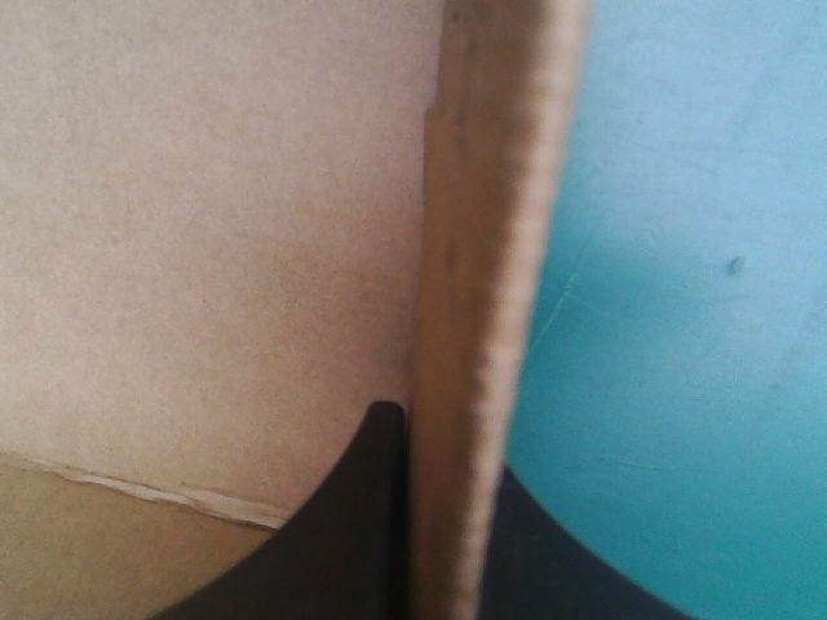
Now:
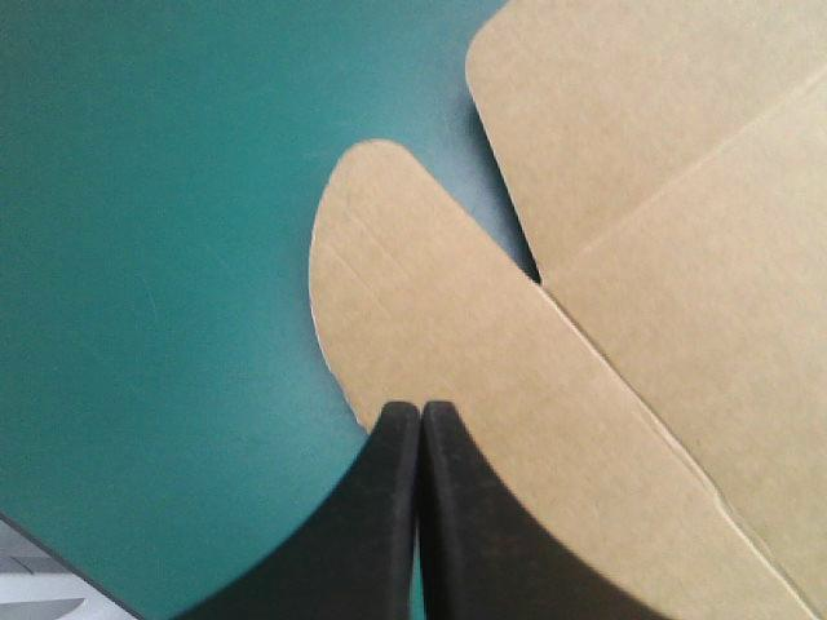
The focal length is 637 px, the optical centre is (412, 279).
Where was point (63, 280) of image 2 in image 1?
out of view
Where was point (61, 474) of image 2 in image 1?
out of view
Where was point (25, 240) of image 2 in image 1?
out of view
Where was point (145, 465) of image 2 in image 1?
out of view
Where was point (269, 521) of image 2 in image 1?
out of view
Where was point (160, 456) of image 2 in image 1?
out of view
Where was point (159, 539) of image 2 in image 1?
out of view
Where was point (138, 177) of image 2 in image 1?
out of view
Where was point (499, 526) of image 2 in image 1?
on the gripper
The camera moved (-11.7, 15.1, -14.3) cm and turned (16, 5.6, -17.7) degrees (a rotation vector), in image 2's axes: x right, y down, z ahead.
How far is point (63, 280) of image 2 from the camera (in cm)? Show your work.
In image 1: out of view, so can't triangulate
Depth ≈ 29.6 cm
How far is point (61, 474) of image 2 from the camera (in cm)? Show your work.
In image 1: out of view, so can't triangulate
Depth ≈ 29.1 cm
